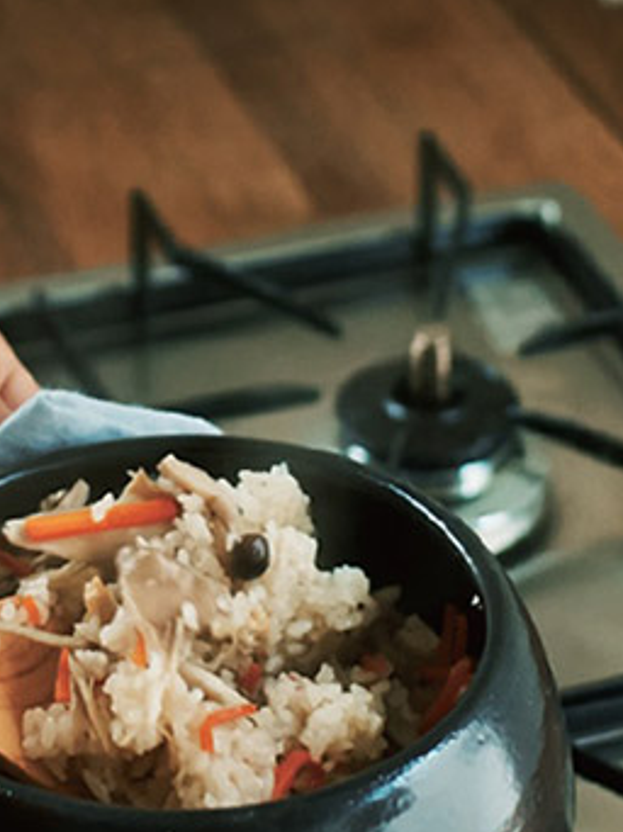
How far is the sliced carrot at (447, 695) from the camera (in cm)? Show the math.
Endpoints: (467, 658), (427, 731)
Real span ≈ 2.6 cm
Apparent span = √((467 - 427)² + (731 - 658)²) = 83 px
Focal length ≈ 2440 px
Distance = focal length · real span / apparent span = 2440 · 2.6 / 83 = 76.4 cm
